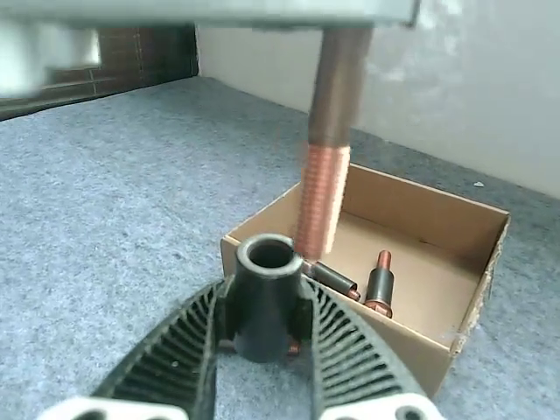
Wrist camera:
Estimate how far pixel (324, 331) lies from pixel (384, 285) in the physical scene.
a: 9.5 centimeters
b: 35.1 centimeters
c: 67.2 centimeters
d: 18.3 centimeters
d
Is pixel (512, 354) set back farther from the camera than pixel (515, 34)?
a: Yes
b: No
b
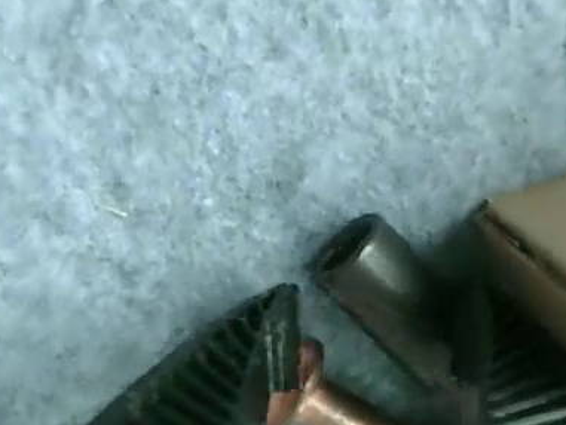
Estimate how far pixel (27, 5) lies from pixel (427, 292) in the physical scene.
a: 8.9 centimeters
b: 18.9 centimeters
a
